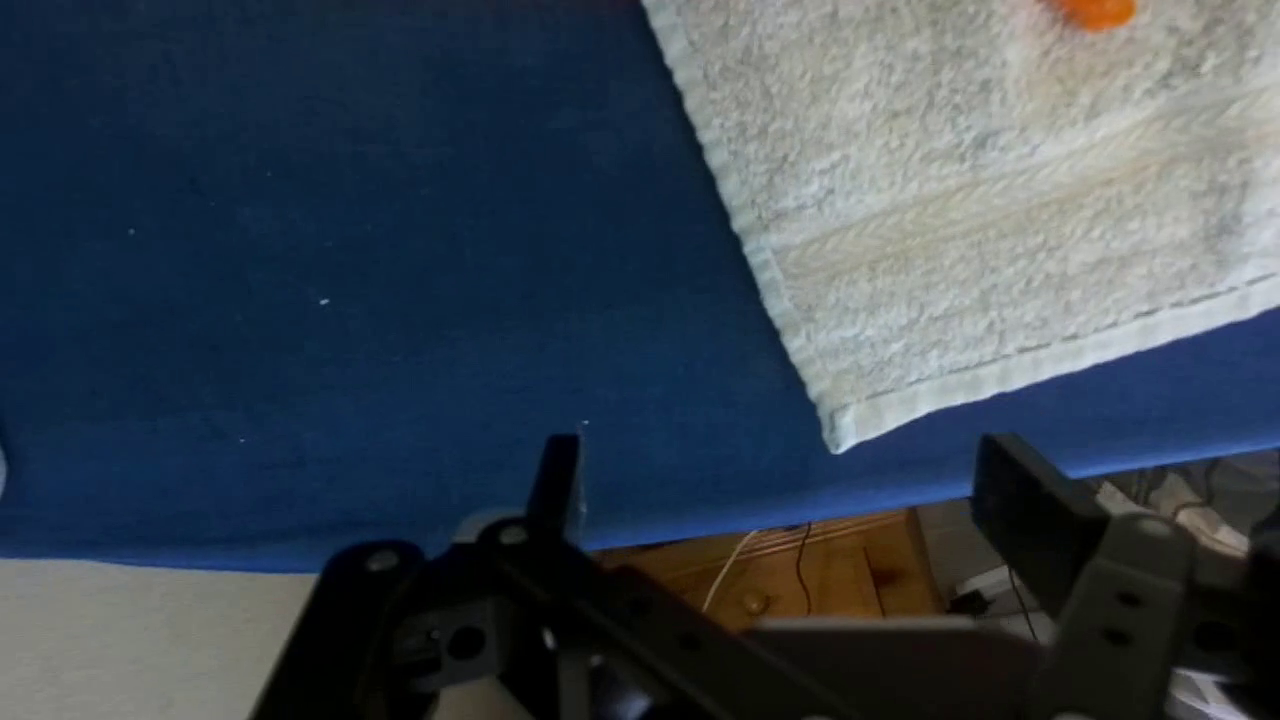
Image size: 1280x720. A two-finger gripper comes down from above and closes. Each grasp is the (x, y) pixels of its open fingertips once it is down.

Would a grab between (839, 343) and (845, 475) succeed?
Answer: Yes

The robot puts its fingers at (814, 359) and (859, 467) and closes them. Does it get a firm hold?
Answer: Yes

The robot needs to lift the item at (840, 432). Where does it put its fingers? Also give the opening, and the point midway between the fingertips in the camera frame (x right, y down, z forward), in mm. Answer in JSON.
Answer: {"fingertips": [[823, 450], [871, 383]], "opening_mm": 28, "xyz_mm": [64, 17, 233]}

